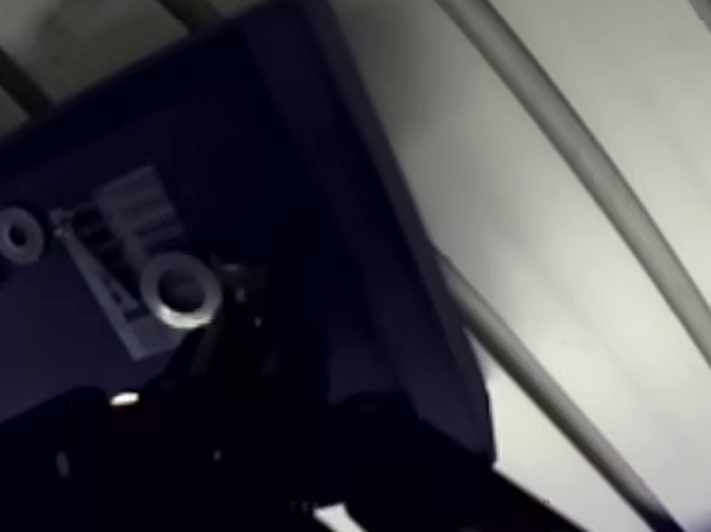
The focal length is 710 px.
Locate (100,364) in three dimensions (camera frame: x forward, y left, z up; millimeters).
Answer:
(202, 77, -29)

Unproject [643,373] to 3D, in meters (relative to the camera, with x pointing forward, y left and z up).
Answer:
(0.197, -0.086, -0.032)

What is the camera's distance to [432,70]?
6.42 inches

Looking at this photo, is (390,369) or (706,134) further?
(390,369)

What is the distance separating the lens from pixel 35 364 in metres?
0.204

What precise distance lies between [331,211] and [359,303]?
40 mm

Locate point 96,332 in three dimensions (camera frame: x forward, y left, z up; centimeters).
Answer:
(19.7, 7.6, -2.0)

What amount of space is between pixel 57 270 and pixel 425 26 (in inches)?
4.72

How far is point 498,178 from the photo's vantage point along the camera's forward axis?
0.571 feet

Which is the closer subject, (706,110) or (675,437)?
(706,110)

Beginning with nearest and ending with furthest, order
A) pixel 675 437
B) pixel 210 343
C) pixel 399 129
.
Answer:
pixel 210 343 → pixel 399 129 → pixel 675 437

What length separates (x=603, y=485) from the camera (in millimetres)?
219

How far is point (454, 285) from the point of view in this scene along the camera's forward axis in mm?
191

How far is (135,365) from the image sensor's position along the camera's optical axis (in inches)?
7.89

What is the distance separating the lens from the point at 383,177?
0.147 meters

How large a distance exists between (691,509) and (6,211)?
245 millimetres

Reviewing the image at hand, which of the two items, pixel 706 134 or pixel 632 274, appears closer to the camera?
pixel 706 134

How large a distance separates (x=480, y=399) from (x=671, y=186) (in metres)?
0.075

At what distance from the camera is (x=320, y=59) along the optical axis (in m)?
0.136

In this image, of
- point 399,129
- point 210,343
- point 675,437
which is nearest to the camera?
point 210,343

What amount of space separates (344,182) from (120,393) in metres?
0.105

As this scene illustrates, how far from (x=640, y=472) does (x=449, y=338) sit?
105mm

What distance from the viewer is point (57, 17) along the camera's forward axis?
0.533 feet
